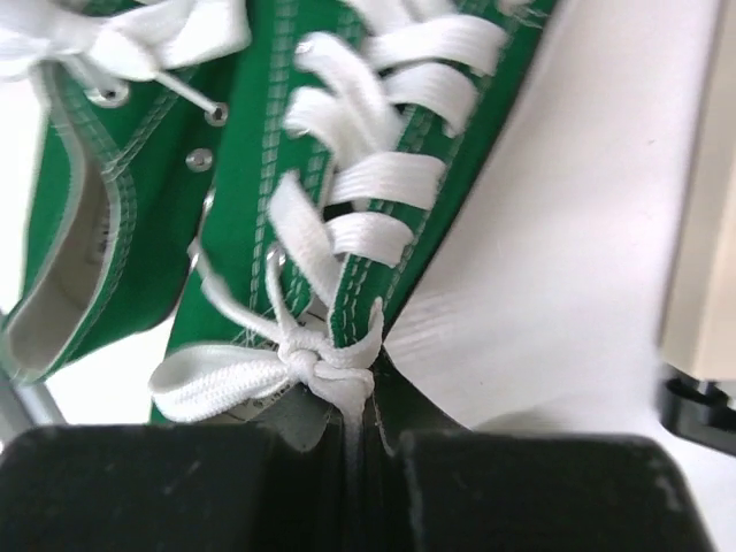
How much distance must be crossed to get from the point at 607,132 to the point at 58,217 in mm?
219

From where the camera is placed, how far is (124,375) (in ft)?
0.75

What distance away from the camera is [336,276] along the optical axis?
0.349 ft

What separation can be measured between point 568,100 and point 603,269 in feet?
0.26

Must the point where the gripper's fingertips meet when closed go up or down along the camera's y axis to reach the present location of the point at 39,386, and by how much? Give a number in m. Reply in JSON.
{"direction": "down", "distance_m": 0.036}

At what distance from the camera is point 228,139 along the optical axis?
12.7 cm

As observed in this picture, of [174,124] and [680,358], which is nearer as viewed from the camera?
[174,124]

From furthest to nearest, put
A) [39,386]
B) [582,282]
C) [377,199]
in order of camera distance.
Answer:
[39,386] → [582,282] → [377,199]

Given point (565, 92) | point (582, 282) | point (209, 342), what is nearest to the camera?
point (209, 342)

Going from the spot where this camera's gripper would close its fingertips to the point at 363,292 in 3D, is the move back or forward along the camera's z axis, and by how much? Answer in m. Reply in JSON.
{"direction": "back", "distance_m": 0.041}

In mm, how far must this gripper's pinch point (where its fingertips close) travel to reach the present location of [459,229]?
85

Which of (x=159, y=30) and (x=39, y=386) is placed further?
(x=39, y=386)

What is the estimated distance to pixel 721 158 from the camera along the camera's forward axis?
0.587 ft

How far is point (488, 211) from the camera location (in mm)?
205

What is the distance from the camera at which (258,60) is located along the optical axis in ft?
0.40

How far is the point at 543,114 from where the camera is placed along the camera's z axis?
19.4 centimetres

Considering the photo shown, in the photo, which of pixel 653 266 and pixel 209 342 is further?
pixel 653 266

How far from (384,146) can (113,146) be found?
0.275ft

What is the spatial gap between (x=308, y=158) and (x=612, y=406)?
205 mm

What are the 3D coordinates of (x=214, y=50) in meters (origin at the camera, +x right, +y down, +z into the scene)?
(-0.040, -0.060, 0.117)

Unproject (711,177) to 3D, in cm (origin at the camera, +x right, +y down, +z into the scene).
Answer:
(14.2, -4.2, 18.4)

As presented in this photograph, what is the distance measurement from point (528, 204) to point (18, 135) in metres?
0.23

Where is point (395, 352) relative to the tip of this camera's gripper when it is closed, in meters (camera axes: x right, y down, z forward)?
(0.017, 0.016, 0.073)

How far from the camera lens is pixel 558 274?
21.1 centimetres

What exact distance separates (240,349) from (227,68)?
0.08m

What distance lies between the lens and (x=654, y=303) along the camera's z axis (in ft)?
0.70

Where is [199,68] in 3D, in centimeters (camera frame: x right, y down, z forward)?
(-4.7, -5.9, 12.6)
